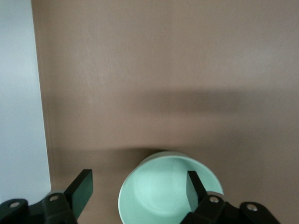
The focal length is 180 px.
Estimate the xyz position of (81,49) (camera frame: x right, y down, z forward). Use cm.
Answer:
(-8.4, -7.8, 21.7)

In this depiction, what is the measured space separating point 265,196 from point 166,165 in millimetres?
148

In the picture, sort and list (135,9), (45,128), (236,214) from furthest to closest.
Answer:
(45,128) > (135,9) > (236,214)

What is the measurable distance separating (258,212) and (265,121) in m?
0.17

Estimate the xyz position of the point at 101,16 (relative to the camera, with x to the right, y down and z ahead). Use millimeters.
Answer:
(-59, -115, 211)

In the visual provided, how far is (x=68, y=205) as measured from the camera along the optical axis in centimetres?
9.8

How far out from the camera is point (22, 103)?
0.744 feet

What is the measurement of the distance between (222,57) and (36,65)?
0.747 ft

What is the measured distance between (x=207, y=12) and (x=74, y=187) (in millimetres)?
225

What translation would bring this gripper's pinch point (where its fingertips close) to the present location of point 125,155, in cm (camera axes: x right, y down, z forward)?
(-2.3, -0.7, 7.5)

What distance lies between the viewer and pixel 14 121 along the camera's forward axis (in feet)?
0.76

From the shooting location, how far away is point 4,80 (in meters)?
0.22

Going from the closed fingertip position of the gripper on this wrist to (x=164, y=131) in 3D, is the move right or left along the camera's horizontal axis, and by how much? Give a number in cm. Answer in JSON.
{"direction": "right", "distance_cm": 2.7}

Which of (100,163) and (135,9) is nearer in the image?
(135,9)

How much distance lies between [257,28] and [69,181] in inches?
12.14

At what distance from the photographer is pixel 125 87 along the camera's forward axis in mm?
225

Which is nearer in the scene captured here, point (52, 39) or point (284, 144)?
point (52, 39)

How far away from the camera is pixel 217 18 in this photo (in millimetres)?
212

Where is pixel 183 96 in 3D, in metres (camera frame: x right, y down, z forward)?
(0.041, -0.022, 0.227)

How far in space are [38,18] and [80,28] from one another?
0.161 ft

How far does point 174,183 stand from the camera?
24.5cm

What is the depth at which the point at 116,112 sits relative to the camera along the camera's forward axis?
0.754 feet

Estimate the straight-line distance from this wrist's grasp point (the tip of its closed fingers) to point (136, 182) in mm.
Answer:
81

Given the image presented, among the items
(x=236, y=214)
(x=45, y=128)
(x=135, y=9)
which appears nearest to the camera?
(x=236, y=214)

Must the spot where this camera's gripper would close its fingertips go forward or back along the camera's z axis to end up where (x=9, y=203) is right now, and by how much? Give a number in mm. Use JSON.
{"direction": "back", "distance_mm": 66}

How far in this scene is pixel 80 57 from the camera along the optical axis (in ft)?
0.72

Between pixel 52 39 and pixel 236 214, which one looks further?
pixel 52 39
